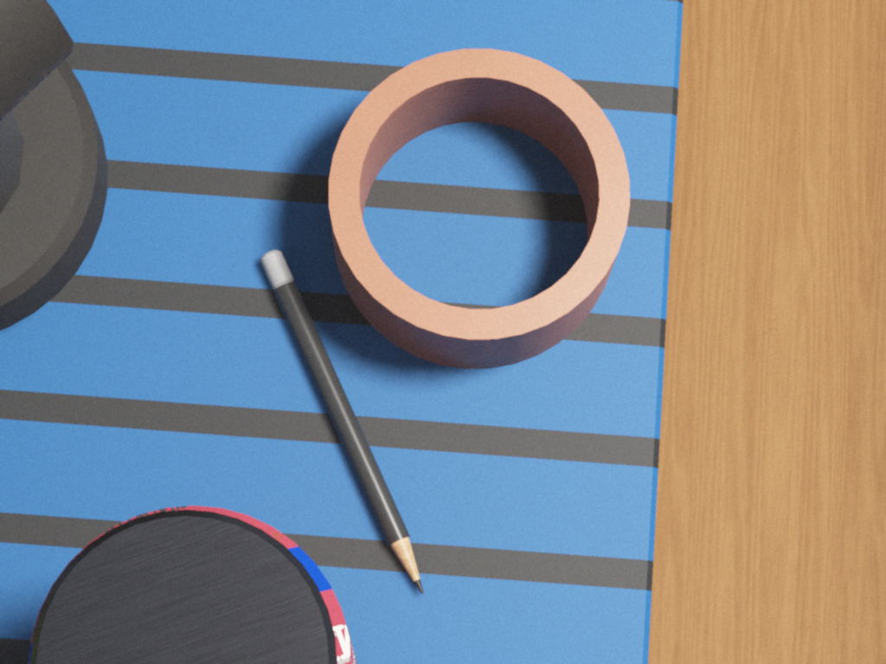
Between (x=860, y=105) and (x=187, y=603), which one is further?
(x=860, y=105)

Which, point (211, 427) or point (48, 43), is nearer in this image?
point (48, 43)

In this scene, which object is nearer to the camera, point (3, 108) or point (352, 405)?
point (3, 108)

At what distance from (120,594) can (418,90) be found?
8.14 inches

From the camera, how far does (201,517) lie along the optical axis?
2.014 feet

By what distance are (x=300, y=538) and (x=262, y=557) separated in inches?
5.48

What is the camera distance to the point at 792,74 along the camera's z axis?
143.4 centimetres

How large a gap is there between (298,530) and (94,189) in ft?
0.423

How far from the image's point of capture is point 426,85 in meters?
0.734

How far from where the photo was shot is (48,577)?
0.747 meters

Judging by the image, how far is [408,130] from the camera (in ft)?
2.517

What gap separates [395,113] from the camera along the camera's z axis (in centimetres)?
73.6

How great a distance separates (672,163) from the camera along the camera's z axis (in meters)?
0.781

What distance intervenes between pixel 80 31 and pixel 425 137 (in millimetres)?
124

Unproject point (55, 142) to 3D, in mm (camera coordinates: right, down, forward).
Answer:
(-125, -61, 741)

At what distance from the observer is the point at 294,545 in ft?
2.074

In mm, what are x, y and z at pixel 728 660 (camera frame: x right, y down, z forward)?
(169, 194, 1358)

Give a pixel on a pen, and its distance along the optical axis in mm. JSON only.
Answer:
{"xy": [340, 411], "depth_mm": 752}
